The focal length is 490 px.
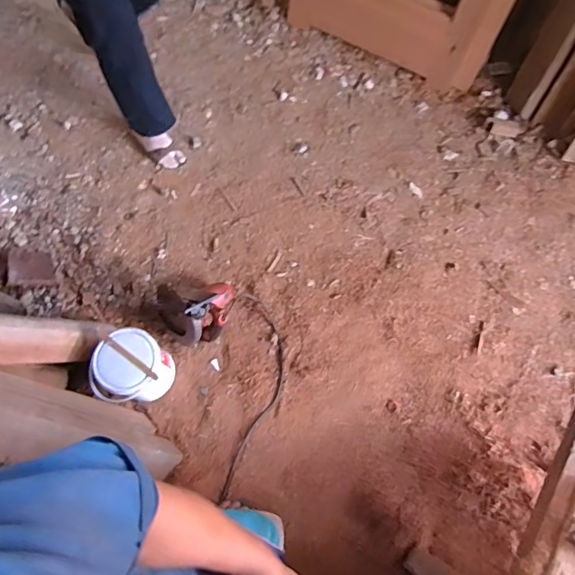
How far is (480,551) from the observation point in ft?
3.73

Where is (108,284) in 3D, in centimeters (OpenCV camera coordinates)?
(-58.9, -0.3, 158.7)

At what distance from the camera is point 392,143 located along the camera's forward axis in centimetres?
183.7

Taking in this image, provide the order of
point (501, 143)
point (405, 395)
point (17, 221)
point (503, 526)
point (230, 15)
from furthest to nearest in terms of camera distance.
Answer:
point (230, 15) → point (501, 143) → point (17, 221) → point (405, 395) → point (503, 526)

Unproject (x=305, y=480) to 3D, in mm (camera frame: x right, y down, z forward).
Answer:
(51, 565, 1378)

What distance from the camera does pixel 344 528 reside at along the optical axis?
130.9 cm

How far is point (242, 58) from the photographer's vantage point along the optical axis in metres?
1.99

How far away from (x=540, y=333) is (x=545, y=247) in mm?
310

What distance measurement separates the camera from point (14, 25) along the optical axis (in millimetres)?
2091

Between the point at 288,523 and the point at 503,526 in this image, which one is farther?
the point at 288,523

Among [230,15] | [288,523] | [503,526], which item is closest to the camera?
[503,526]

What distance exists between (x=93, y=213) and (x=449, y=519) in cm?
145.1

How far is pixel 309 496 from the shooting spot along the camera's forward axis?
136.5 centimetres

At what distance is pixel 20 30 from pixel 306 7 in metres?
1.14

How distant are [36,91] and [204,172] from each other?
0.74m

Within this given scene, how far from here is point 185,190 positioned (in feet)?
5.76

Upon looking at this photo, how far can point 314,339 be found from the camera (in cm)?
153.5

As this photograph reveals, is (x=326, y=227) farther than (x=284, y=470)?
Yes

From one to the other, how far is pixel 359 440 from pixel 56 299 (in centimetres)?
106.3

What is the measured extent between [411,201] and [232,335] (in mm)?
790

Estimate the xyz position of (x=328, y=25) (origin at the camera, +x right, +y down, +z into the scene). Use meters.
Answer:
(0.155, -1.008, 1.996)

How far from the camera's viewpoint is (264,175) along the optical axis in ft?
5.91

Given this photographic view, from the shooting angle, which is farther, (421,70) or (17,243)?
(421,70)
